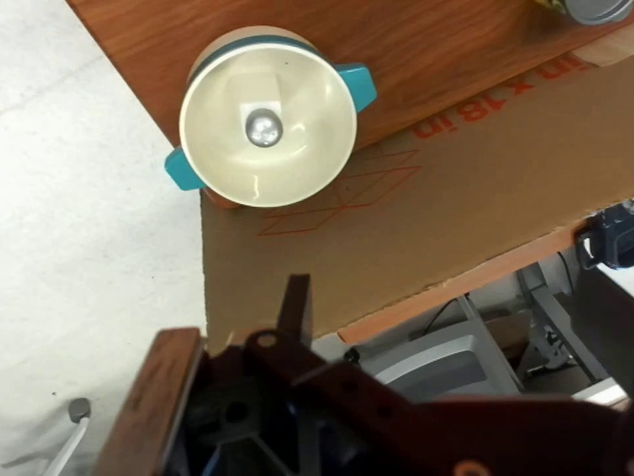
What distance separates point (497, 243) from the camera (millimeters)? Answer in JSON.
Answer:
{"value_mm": 311}
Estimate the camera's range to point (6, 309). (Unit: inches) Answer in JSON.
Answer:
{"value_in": 54.3}
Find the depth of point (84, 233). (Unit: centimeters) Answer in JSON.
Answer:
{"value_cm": 127.9}
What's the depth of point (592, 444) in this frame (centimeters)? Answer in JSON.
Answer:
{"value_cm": 8.1}
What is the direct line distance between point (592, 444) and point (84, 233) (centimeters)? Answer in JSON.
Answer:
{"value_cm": 135.4}
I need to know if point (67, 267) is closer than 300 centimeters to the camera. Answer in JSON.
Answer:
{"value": true}
